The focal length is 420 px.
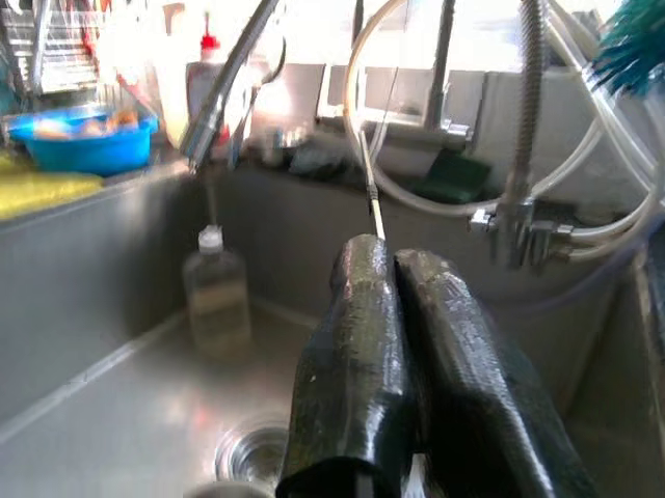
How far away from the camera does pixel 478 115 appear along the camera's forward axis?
1.399ft

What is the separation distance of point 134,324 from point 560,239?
519mm

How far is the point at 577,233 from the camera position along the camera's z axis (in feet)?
0.959

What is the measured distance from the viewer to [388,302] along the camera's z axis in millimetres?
67

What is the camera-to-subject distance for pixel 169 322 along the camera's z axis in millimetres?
607

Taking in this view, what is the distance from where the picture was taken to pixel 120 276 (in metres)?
0.520

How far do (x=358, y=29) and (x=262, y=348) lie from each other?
426 millimetres

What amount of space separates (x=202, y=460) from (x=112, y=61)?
58.3 cm

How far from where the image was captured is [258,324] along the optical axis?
2.046 ft

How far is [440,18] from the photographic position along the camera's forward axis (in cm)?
40.4

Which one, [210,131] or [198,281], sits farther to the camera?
[198,281]

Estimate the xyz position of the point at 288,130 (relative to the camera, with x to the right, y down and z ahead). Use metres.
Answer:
(-0.061, -0.156, 0.566)

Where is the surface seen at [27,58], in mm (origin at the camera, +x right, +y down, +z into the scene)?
(-411, -250, 549)

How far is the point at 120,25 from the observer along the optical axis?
0.623 metres

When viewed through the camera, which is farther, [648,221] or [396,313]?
[648,221]

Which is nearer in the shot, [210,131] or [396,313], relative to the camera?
[396,313]

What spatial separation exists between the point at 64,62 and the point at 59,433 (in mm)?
493

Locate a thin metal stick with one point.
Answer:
[371, 197]
